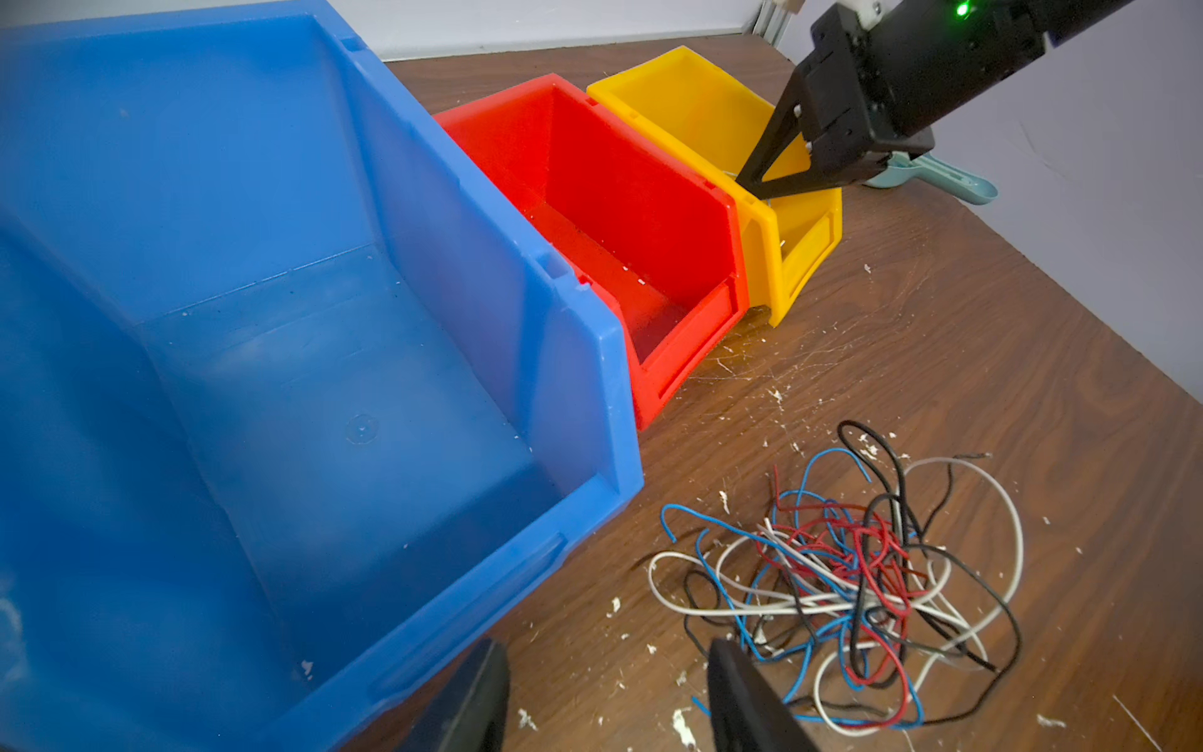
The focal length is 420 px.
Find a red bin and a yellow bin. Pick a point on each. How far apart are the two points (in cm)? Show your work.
Red bin: at (641, 225), depth ~ 28.4 cm
Yellow bin: at (678, 98), depth ~ 33.6 cm
Offset across the image ~ 12.2 cm
Depth offset = 33.6 - 28.4 = 5.2 cm
Straight-line distance = sqrt(offset across the image**2 + depth offset**2) = sqrt(12.2**2 + 5.2**2) = 13.3 cm
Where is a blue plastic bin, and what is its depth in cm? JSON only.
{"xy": [319, 421], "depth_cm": 21.5}
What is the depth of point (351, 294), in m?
0.25
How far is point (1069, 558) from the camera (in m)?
0.28
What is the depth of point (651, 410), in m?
0.22
